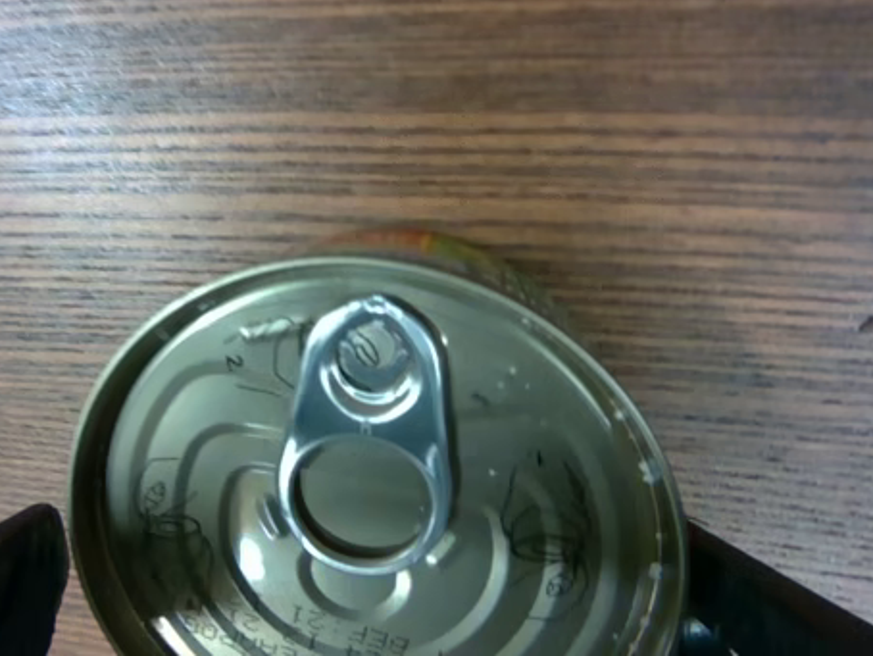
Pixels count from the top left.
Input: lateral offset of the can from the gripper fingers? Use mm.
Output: Roughly 3 mm right for the can.
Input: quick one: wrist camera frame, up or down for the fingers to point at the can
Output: Head up to aim at the can.
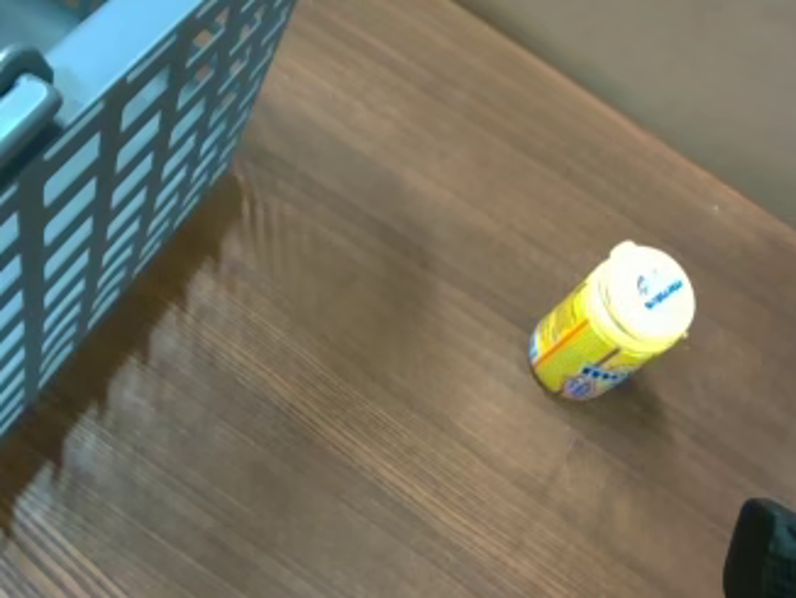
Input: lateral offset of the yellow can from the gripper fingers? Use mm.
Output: Roughly 152 mm right for the yellow can.
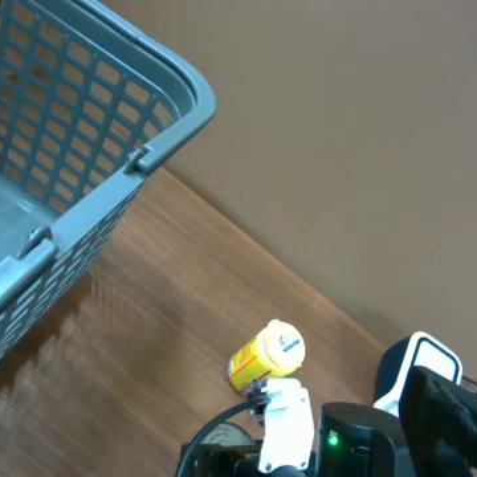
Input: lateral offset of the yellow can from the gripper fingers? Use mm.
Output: Roughly 91 mm right for the yellow can.
